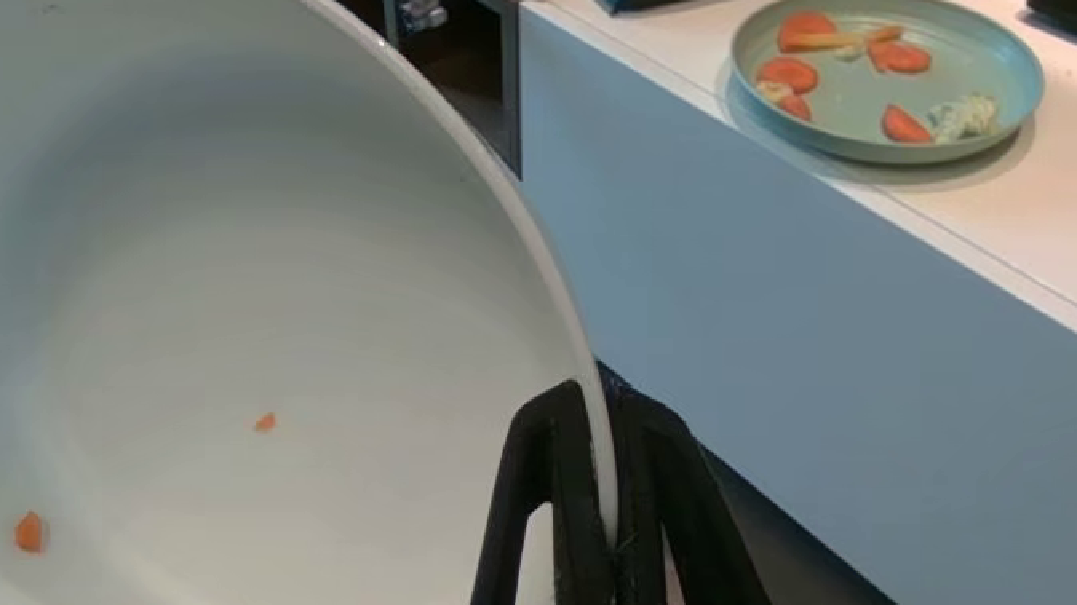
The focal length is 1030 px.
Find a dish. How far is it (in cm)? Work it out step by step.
Position in the image: (927, 88)
Opposite edges: (734, 66), (1042, 86)
Apparent size = sqrt((1042 - 734)^2 + (86 - 66)^2) = 309 px
True size: about 19.4 cm
Distance = focal length * true size / apparent size = 1030 * 19.4 / 309 = 64.7 cm
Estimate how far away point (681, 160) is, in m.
0.74
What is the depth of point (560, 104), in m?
0.83
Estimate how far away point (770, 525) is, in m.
0.96
